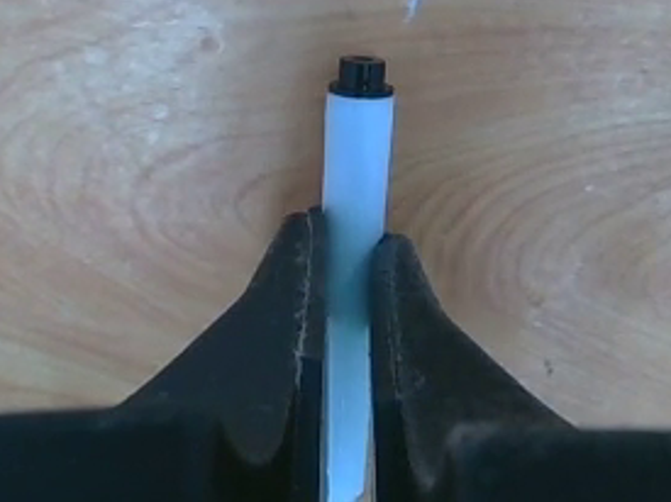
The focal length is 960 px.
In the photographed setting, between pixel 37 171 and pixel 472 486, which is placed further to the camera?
pixel 37 171

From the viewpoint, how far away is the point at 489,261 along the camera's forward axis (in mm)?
154

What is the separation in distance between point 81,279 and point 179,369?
6.9 cm

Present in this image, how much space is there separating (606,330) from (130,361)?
78 millimetres

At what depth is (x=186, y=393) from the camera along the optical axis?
0.086 m

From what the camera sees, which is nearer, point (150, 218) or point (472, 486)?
point (472, 486)

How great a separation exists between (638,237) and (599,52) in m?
0.031

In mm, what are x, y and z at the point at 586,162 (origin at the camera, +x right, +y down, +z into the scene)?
(39, -14, 148)

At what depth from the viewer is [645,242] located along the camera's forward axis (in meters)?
0.152

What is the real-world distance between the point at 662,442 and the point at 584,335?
0.413ft

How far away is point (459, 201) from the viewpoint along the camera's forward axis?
150 millimetres

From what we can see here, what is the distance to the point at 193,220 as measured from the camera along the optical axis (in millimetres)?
152

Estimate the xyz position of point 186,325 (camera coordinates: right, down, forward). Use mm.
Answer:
(-24, 12, 158)

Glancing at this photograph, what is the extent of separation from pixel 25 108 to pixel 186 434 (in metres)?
0.120

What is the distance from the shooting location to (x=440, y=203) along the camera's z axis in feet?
0.494

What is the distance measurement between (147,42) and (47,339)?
52mm

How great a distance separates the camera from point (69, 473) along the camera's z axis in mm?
35

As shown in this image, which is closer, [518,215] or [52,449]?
[52,449]

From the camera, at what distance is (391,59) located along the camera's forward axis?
0.143 meters

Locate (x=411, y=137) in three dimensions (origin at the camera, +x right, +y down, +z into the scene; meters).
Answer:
(0.012, -0.018, 0.147)

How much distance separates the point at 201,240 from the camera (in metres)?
0.153
